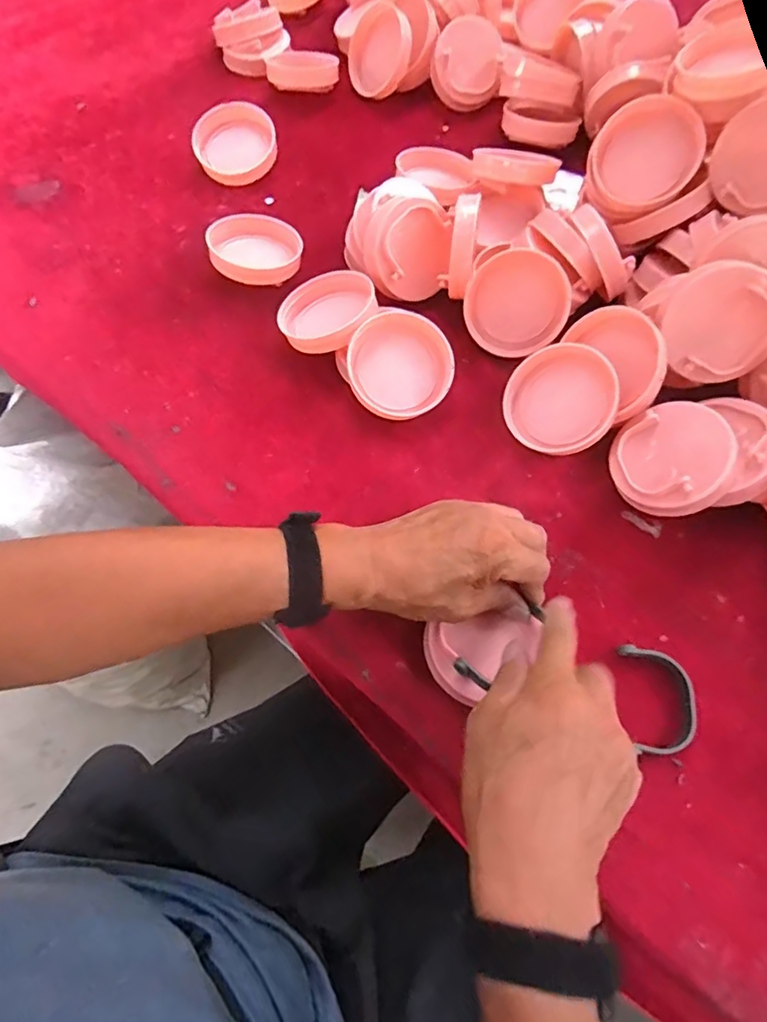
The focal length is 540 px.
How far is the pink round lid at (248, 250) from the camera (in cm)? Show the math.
Endpoints: (207, 249), (303, 249)
Physical span ~ 9.9 cm
Span in pixels = 303 - 207 = 96 px
Depth = focal length * physical span / span in pixels = 540 * 9.9 / 96 = 55.7 cm
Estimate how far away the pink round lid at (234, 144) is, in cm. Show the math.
Endpoints: (191, 144), (277, 144)
Physical span ~ 9.8 cm
Span in pixels = 277 - 191 = 86 px
Depth = focal length * physical span / span in pixels = 540 * 9.8 / 86 = 61.5 cm
